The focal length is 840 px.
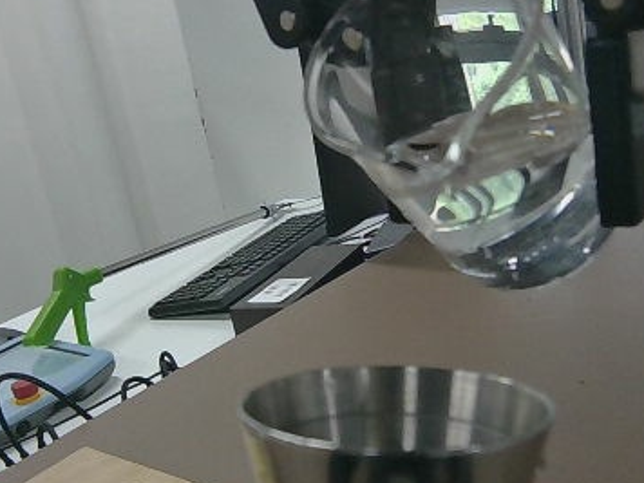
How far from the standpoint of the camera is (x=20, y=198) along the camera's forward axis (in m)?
2.77

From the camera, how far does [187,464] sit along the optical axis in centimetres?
58.6

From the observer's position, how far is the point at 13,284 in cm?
275.8

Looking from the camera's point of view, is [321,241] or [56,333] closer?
[56,333]

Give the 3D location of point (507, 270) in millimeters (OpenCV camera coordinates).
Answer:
(44, 7, 199)

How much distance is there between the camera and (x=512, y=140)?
181 mm

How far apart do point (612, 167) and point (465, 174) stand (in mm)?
32

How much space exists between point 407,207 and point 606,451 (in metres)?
0.37

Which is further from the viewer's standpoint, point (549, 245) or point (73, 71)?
point (73, 71)

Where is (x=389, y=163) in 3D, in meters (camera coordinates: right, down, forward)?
(0.015, -0.017, 0.186)

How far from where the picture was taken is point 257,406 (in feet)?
0.42

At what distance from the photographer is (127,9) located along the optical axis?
8.021 feet

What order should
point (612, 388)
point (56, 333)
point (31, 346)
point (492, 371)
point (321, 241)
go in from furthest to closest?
1. point (321, 241)
2. point (56, 333)
3. point (31, 346)
4. point (492, 371)
5. point (612, 388)

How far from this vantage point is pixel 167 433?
63.8cm

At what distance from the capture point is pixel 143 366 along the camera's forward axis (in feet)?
3.46

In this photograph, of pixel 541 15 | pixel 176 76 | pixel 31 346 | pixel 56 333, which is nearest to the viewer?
pixel 541 15

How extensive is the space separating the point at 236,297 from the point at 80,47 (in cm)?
167.5

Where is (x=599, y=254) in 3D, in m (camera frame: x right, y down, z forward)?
(0.276, 0.013, 0.835)

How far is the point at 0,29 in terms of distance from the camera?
269.7 centimetres

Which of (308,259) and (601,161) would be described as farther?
(308,259)

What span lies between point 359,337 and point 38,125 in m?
2.27

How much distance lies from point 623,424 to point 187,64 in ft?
6.73

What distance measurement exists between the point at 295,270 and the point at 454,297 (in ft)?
1.15
